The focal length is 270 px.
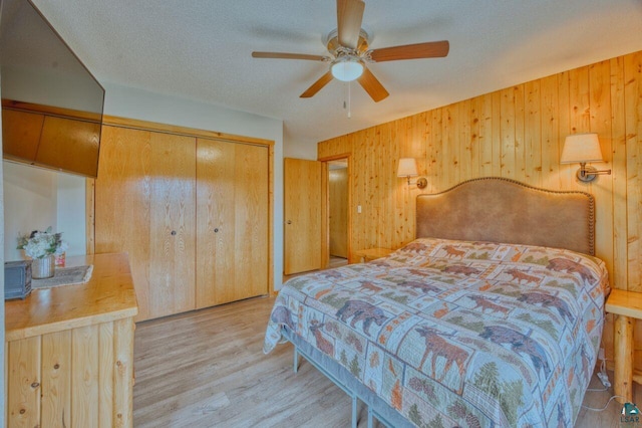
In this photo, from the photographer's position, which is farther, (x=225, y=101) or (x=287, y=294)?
(x=225, y=101)

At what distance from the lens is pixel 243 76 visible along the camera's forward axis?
2.54 meters

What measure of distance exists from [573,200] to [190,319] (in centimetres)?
388

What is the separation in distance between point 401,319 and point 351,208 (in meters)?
3.15

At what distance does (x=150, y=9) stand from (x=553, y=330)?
282 centimetres

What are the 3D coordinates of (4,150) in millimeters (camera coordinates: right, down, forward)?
(-1220, -246, 1051)

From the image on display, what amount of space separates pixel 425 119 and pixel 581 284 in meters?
2.35

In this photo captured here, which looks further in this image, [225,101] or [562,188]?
[225,101]

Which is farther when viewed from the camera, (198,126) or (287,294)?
(198,126)

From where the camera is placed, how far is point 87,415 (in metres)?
1.03

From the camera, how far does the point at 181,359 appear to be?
227cm

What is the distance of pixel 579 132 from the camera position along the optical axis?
2.34 m

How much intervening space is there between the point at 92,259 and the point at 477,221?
3.54m

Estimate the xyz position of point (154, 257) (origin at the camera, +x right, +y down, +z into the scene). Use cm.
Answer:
(-181, 48, 297)

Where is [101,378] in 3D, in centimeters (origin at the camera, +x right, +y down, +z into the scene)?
(-85, 63, 105)

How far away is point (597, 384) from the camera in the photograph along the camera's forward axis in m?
1.95

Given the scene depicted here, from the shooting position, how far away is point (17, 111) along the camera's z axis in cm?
108

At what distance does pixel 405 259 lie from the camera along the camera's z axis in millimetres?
2756

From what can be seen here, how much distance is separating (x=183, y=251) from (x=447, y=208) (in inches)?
121

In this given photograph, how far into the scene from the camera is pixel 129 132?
9.34ft

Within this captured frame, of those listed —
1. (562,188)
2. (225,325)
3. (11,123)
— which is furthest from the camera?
(225,325)

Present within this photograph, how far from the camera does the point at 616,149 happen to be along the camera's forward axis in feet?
7.18

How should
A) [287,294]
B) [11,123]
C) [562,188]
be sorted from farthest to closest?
[562,188] > [287,294] > [11,123]
